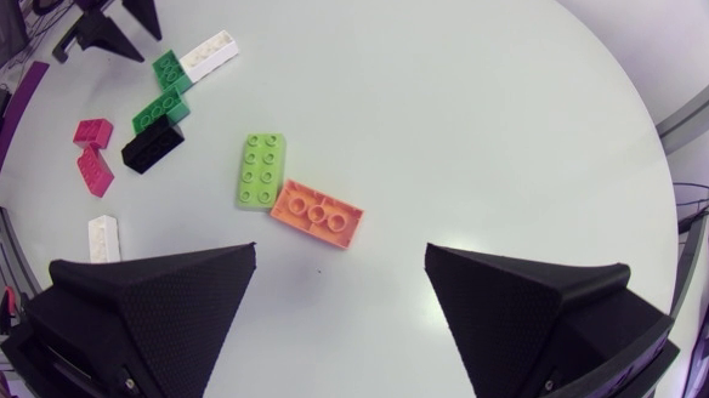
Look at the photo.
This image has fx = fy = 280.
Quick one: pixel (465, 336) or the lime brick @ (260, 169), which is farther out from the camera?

The lime brick @ (260, 169) is more distant.

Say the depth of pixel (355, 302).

It's 0.206 m away.

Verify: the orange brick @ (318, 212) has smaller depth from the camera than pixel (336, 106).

yes

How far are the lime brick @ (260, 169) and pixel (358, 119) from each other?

0.099 m

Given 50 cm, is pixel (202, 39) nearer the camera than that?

yes

